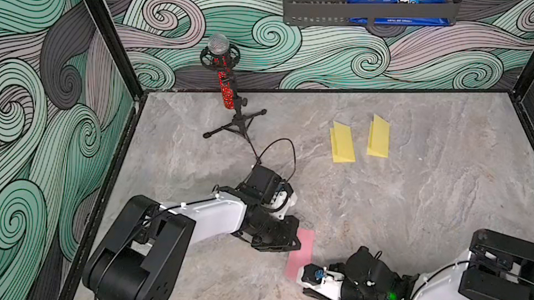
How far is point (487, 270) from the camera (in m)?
0.53
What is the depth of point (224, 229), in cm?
64.6
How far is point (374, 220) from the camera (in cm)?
96.3
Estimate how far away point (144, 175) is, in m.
1.05
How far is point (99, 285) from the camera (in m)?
0.47
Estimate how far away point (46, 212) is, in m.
0.86
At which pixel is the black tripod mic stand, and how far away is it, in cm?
(225, 56), 97.9 cm
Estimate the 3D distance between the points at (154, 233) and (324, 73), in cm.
79.6
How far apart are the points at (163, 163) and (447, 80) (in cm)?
87.4
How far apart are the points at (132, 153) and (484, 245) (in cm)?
91.0
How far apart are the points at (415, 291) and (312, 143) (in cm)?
52.4
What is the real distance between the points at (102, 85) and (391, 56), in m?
0.82
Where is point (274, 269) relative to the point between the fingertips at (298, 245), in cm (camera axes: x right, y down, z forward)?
-5.3, 4.3, -3.1
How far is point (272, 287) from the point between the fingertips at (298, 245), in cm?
10.7
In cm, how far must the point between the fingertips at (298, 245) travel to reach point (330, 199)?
14.6
